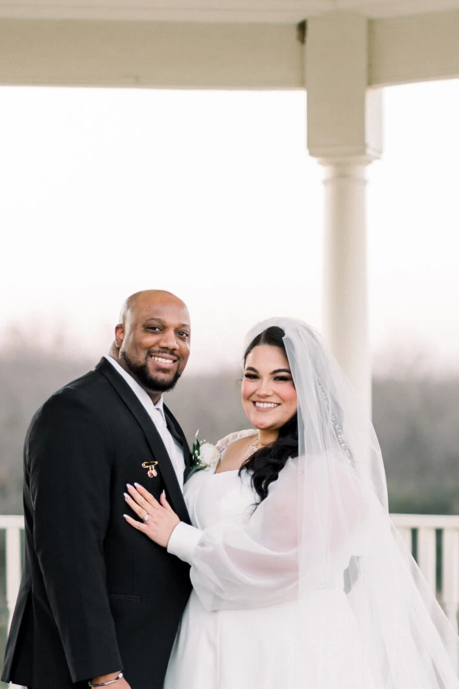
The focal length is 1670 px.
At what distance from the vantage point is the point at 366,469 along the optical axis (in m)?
4.12

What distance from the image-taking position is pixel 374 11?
24.0ft

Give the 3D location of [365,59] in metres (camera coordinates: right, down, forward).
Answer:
(0.59, -1.22, 7.33)

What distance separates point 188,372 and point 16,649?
20.2 meters

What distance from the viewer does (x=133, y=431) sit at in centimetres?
406

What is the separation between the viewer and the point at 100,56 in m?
7.39

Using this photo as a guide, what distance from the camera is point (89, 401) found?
13.1ft

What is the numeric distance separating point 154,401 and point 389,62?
356 centimetres

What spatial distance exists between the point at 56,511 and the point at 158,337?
1.64ft

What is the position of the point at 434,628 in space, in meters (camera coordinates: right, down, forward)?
(0.50, 0.70, 4.03)

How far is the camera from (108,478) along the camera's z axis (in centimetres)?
398

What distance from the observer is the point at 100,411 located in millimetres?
4008

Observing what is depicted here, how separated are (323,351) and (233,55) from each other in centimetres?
359

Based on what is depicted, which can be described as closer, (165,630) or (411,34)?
(165,630)

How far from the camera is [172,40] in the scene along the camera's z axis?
24.3ft

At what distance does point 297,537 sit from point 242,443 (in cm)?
43

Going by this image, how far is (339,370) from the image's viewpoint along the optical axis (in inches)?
162

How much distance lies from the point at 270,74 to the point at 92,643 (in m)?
4.12

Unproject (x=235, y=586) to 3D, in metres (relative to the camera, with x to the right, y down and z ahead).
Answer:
(0.01, 0.58, 3.96)
